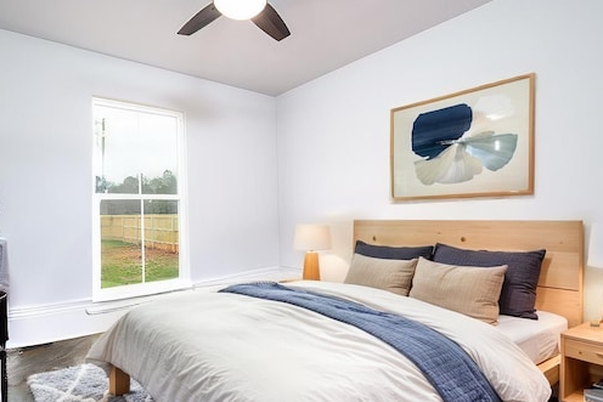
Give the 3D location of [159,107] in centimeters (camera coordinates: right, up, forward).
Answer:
(-151, 99, 408)

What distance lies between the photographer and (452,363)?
154 centimetres

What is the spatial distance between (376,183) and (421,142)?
612 millimetres

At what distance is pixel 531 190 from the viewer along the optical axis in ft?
8.66

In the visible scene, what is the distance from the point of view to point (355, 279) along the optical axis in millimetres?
2977

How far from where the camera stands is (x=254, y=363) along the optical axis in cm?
137

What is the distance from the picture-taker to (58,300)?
133 inches

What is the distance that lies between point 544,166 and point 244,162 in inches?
124

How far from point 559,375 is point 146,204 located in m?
3.79

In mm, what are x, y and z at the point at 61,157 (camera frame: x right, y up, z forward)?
(-2195, 395, 3470)

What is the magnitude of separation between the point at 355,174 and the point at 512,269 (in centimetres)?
183

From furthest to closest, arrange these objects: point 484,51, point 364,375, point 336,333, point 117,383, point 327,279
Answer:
point 327,279, point 484,51, point 117,383, point 336,333, point 364,375

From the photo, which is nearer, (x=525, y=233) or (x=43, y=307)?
(x=525, y=233)

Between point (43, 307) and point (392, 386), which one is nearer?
point (392, 386)

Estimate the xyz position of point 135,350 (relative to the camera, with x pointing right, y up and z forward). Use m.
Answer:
(-0.89, -0.81, 1.99)

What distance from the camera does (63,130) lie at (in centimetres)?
349

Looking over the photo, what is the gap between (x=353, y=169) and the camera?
395 cm

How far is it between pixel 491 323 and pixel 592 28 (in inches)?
75.2

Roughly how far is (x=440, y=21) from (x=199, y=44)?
81.4 inches

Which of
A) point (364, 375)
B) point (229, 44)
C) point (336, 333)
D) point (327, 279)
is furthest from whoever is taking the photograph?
point (327, 279)

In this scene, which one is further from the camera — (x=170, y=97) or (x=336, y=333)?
(x=170, y=97)

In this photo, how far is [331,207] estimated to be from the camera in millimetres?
4198

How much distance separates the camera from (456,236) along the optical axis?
2.97 meters
